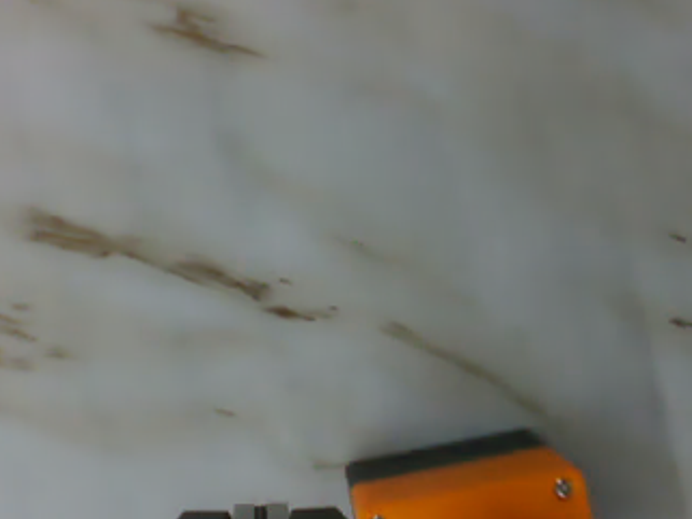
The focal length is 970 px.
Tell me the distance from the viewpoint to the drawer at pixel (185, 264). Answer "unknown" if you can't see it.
unknown
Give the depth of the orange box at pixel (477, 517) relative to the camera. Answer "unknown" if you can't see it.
around 12.9 in
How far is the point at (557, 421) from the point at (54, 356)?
around 7.9 in
